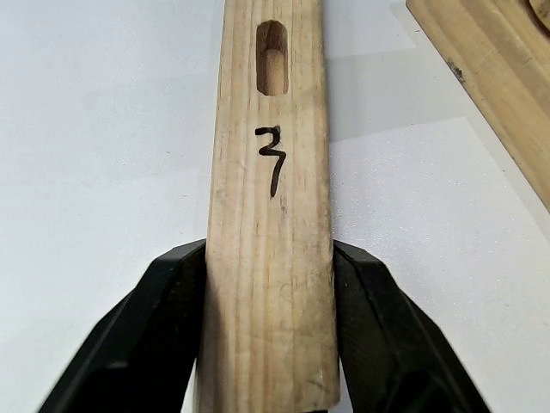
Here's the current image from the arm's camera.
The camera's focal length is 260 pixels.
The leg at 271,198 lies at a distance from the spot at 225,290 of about 34 millimetres.
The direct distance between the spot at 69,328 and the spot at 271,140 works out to 105 millimetres.
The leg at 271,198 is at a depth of 89 millimetres.
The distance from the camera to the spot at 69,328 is 100 millimetres.
